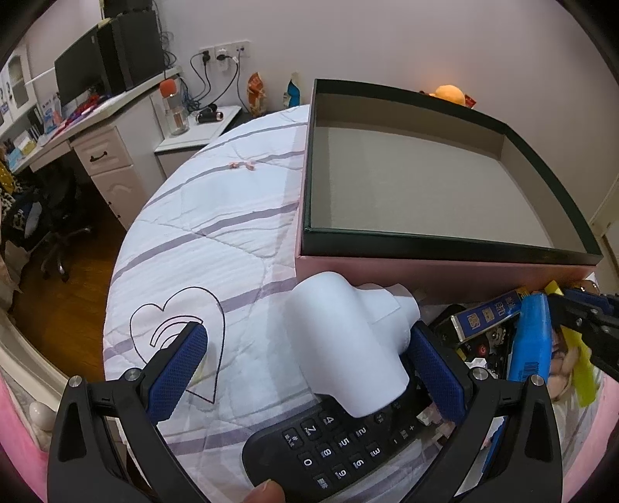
> Can you tell if the surface at <322, 136> is more than 0.3m away from the camera?
no
> Taking 1.7m as the threshold, is the surface at <166, 143> beyond it from the camera?
no
> please estimate depth for the surface at <261, 96>
[metres] Roughly is fine.
about 0.88m
> distance camera the surface at <404, 183>
[metres] Roughly is fine.
about 0.19m
> which one closer to camera, the surface at <414, 110> or the surface at <380, 348>?
the surface at <380, 348>
> Depth reading at the surface at <381, 414> (metres)? Roughly is fine.
about 0.08m
> Now find how far the surface at <381, 414> is from the surface at <322, 136>. [metres] Roughly is fine.
about 0.25m
